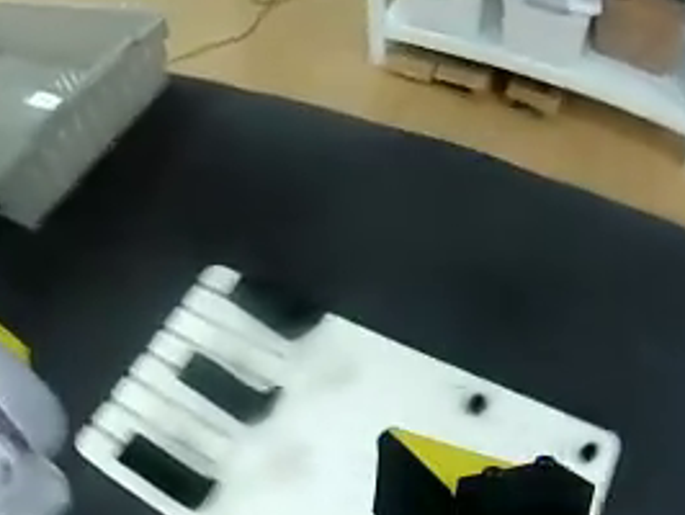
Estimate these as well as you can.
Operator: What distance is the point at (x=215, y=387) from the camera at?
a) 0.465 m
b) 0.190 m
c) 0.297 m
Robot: c)
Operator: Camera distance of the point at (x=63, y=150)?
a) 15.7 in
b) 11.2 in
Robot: a)
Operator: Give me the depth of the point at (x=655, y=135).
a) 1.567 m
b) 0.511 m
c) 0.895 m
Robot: a)
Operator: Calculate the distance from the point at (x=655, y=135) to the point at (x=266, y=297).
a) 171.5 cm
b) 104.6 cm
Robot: a)
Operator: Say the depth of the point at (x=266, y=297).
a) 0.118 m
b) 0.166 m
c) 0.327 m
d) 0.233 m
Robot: c)
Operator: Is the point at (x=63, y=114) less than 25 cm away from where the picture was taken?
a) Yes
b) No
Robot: b)
